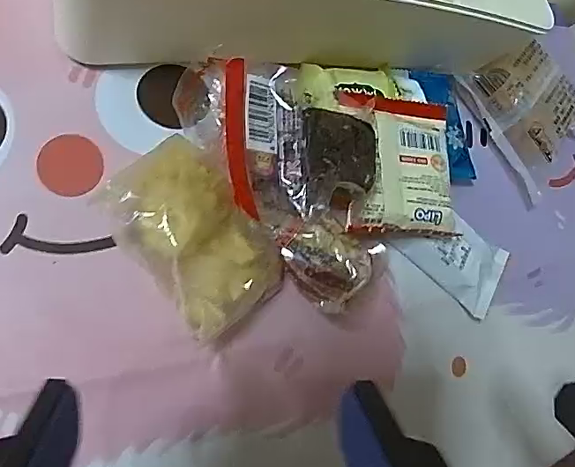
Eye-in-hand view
depth to the spot at pixel x=171, y=332 (centimetres): 25
white bin (x, y): x=294, y=19
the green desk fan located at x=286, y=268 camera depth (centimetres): No green desk fan in view.
